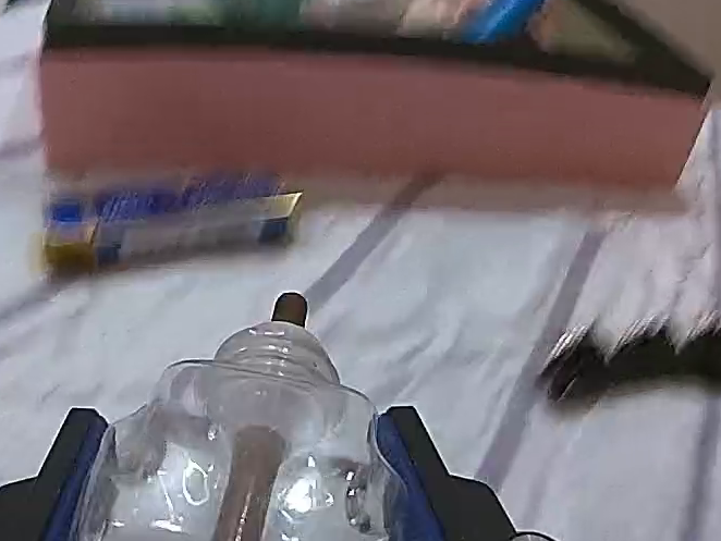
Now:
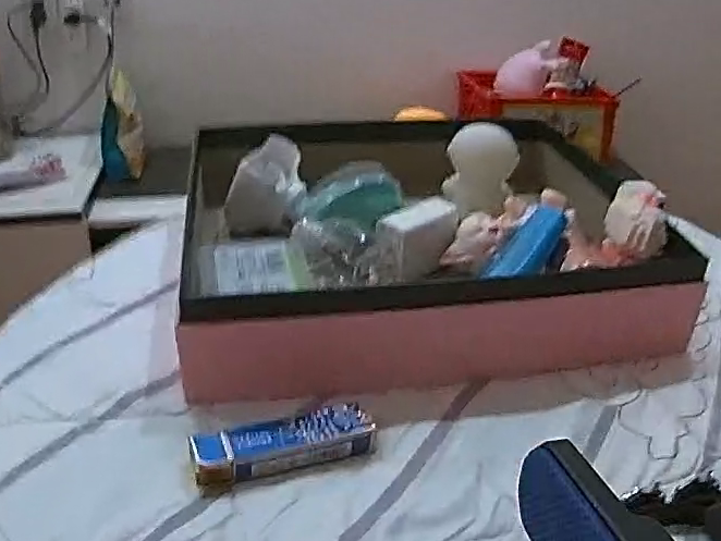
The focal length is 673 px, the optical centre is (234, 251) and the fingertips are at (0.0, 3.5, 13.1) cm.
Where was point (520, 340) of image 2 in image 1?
[485, 129]
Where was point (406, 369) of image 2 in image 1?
[339, 145]
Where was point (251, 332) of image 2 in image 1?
[135, 71]
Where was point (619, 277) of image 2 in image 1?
[611, 68]
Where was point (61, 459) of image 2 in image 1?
out of view
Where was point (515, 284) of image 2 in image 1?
[483, 51]
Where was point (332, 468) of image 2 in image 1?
[234, 256]
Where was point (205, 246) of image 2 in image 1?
out of view
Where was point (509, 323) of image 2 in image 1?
[472, 104]
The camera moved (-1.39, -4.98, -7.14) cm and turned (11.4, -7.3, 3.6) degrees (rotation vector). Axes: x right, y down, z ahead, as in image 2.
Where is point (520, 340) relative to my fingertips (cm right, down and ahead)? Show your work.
Same point in image 1: (485, 129)
Lens distortion: too large to triangulate
Depth ≈ 30.0 cm
Right of the camera ≈ 13.7 cm
Down from the camera ≈ 4.3 cm
Offset = (right, down, depth) - fingertips = (13.7, 4.3, 30.0) - (0.0, 3.5, 13.1) = (13.7, 0.8, 16.9) cm
Is that point where the fingertips would close? no
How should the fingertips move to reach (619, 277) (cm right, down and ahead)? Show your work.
Same point in image 1: (611, 68)
Lens distortion: too large to triangulate
Depth ≈ 28.8 cm
Right of the camera ≈ 18.7 cm
Down from the camera ≈ 1.2 cm
Offset = (right, down, depth) - fingertips = (18.7, 1.2, 28.8) - (0.0, 3.5, 13.1) = (18.7, -2.3, 15.7) cm
Is that point where the fingertips would close? no
